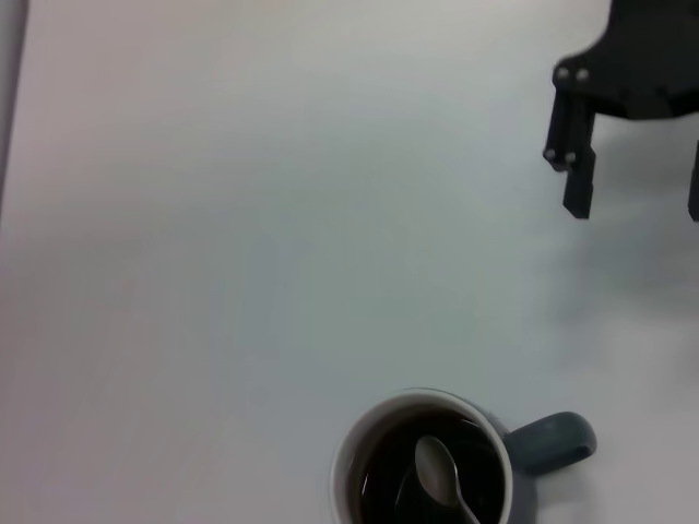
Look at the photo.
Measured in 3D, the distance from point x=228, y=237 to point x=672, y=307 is 28.0 cm.
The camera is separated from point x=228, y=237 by 46.5 cm.
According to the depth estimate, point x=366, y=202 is 44.3 cm from the camera.
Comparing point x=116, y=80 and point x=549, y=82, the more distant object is point x=116, y=80.
